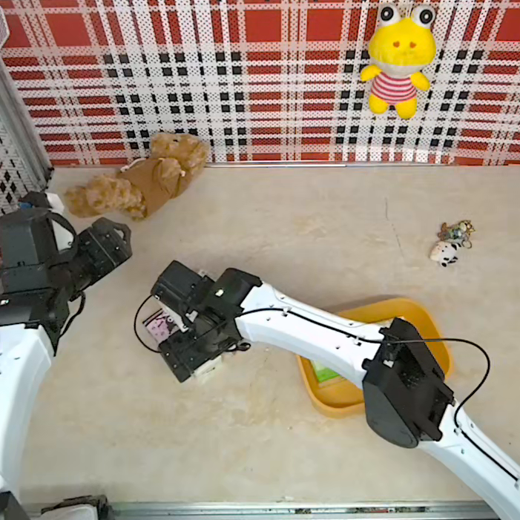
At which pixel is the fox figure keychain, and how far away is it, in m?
(463, 231), 1.102 m
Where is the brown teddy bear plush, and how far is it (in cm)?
(137, 188), 107.4 cm
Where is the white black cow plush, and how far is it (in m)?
(446, 254), 1.064 m
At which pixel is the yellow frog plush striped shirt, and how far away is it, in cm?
(401, 44), 92.8 cm
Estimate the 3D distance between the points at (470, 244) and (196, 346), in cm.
60.5
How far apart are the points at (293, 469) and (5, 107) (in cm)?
87.2
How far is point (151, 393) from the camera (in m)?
0.91
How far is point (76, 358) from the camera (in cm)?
95.2
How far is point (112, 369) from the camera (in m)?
0.94
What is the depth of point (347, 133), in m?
1.25
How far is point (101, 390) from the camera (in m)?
0.92
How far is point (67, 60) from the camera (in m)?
1.06
